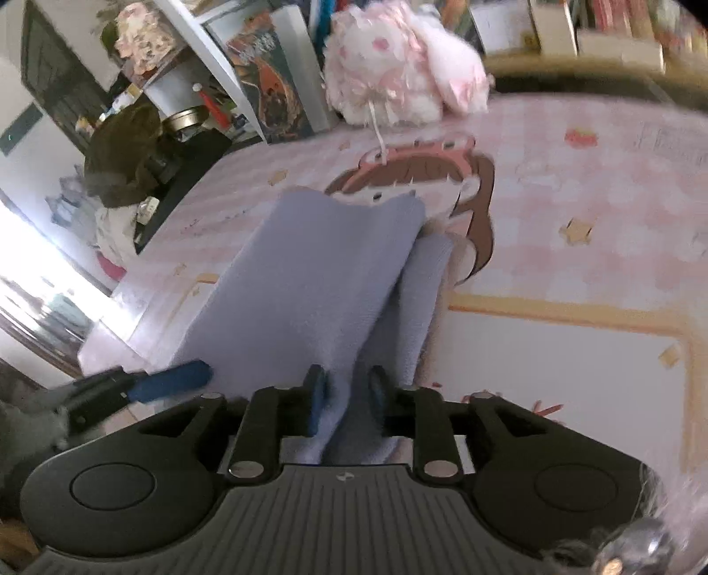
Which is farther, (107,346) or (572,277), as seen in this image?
(107,346)

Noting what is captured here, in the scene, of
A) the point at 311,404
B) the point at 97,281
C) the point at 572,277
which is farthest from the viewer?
the point at 97,281

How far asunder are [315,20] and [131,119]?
53.6 cm

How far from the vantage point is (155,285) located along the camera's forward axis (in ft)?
1.545

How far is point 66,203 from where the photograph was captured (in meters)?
1.868

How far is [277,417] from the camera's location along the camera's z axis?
78 millimetres

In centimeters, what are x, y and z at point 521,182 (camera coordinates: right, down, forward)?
(15.3, -9.5, 24.0)

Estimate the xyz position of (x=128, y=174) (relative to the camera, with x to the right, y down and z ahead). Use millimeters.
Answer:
(-533, -299, 659)

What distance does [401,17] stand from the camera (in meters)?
0.278

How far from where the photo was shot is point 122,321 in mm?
471

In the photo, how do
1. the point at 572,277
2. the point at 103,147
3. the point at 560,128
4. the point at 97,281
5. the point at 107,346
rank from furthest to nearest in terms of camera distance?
the point at 97,281 → the point at 103,147 → the point at 107,346 → the point at 560,128 → the point at 572,277

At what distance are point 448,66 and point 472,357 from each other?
0.315 meters

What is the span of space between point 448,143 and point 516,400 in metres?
0.278

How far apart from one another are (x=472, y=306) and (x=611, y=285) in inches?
3.83

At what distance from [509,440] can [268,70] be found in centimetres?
57.0

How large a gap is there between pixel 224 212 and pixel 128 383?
37.2 centimetres

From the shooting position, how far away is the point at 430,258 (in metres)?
0.204

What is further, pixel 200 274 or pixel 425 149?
pixel 200 274

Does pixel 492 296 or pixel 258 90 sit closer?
pixel 492 296

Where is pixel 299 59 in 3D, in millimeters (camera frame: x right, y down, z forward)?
(-66, -362, 411)

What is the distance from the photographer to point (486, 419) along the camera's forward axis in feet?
0.237

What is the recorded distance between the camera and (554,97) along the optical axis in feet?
0.944

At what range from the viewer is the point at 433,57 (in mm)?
289
